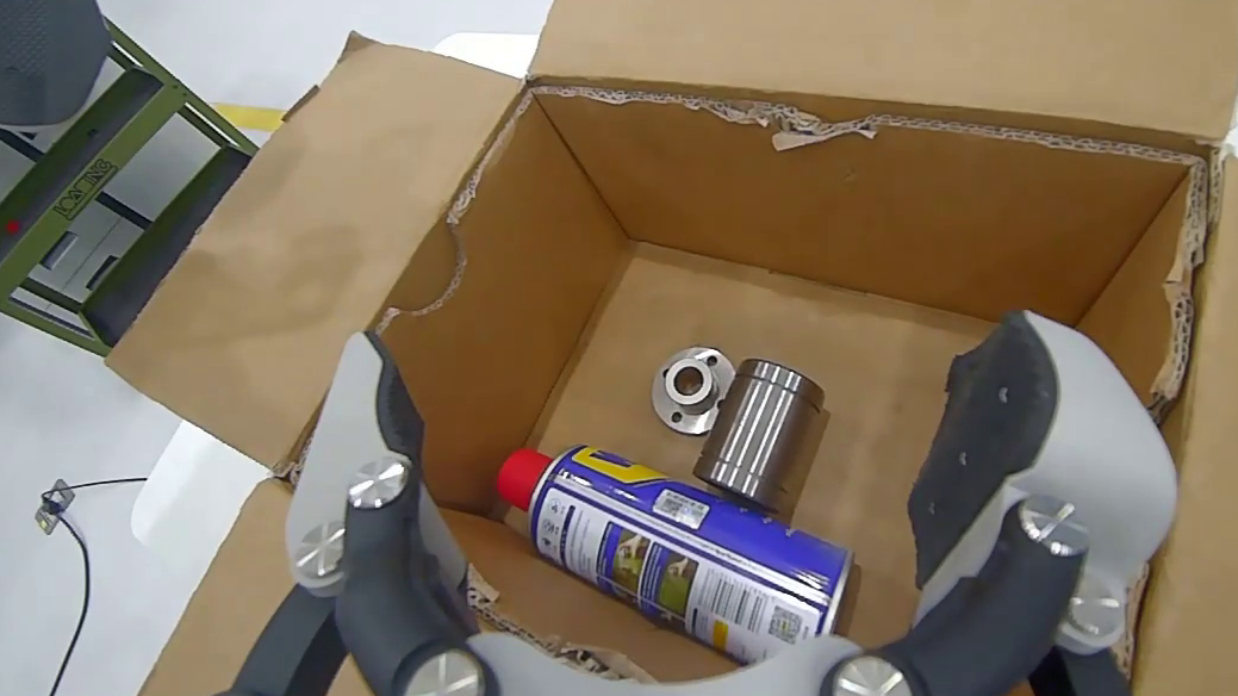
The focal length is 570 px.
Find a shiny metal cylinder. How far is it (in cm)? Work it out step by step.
Position in the image: (759, 448)
Opposite edges: (740, 496), (794, 370)
Span in pixels = √((794 − 740)² + (496 − 370)²) = 137 px
Actual span ≈ 7.1 cm
Depth = focal length × actual span ÷ span in pixels = 570 × 7.1 ÷ 137 = 29.5 cm
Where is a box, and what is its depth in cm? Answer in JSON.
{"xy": [823, 117], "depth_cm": 24.2}
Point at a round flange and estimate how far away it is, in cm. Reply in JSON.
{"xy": [690, 387], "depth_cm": 36.1}
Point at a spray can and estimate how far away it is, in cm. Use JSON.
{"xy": [728, 576], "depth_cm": 25.3}
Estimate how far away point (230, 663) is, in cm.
20.2
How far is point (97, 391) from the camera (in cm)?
146.2
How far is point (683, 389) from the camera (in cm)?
35.9
